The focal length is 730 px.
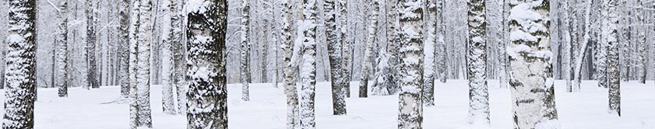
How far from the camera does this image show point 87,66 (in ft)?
104

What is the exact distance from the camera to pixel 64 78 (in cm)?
2569

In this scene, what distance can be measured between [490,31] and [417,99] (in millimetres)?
40759

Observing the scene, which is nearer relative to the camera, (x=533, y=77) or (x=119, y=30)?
(x=533, y=77)

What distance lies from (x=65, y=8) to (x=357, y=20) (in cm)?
2389

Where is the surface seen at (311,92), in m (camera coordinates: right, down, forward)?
(-0.27, 0.50, 13.03)

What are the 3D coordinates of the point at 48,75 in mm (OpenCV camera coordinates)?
(-20511, 805, 57191)

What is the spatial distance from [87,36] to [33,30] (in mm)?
21600

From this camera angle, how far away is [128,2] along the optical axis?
2195 centimetres

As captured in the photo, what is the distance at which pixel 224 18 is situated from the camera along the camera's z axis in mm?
6668

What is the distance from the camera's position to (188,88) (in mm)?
6660

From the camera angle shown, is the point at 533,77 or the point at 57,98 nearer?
the point at 533,77

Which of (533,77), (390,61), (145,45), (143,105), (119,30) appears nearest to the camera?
(533,77)

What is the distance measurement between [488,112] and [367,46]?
8.06 metres

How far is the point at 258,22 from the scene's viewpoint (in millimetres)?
44679

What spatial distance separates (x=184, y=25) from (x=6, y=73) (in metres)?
11.9

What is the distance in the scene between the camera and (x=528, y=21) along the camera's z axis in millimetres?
6316

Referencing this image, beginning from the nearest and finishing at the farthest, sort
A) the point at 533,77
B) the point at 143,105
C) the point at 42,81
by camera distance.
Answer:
1. the point at 533,77
2. the point at 143,105
3. the point at 42,81

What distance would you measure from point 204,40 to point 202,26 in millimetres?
125

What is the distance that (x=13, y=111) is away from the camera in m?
8.43

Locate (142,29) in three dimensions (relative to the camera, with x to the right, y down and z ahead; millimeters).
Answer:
(-3227, -616, 13323)

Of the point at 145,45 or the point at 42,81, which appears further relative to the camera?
the point at 42,81

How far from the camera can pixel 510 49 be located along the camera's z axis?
642cm
